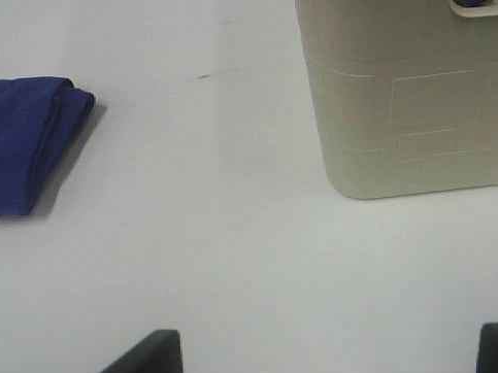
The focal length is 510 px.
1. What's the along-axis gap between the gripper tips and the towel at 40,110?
0.313 m
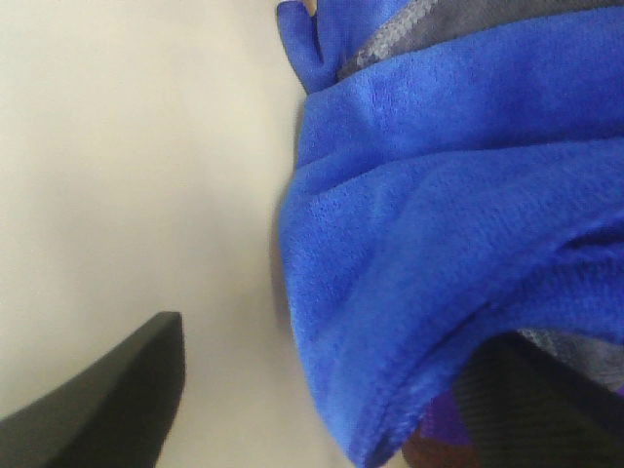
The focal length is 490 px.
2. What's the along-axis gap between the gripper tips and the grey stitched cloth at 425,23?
0.104 m
